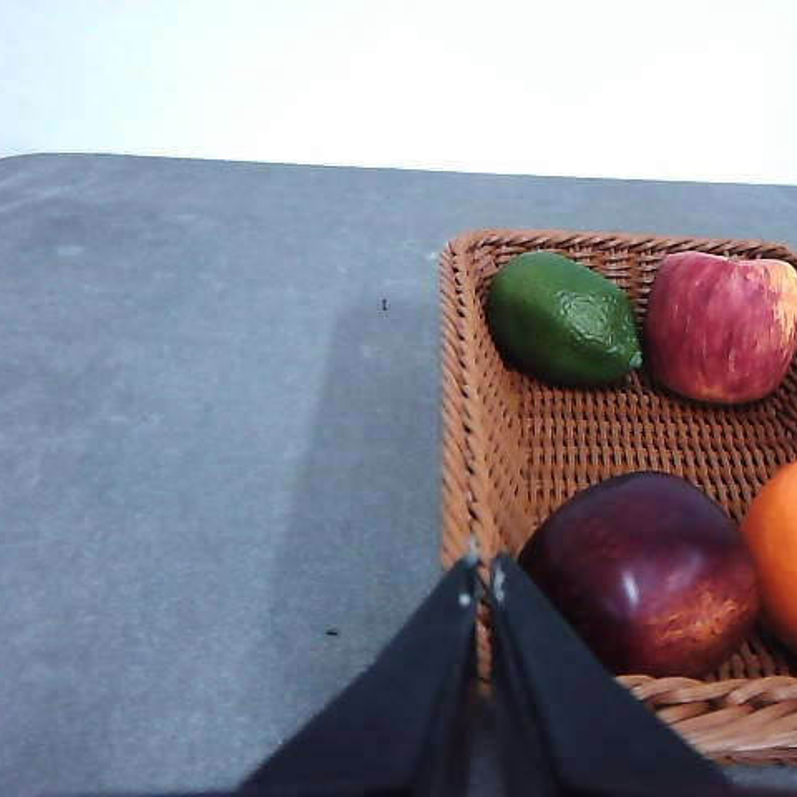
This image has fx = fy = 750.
the depth at the lime at [562, 316]?
Answer:
about 0.348 m
Give me the width of the lime at [562, 316], please.
Answer:
about 0.057 m
If you stretched a string from the dark red plum-like fruit at [648, 570] straight to the lime at [562, 316], how long would it be?
Answer:
about 0.172 m
What's the 3D distance the grey bench at [171, 449] to the red-yellow apple at [723, 326]?
Answer:
about 0.248 m
Check the length of the lime at [562, 316].
Answer:
about 0.084 m
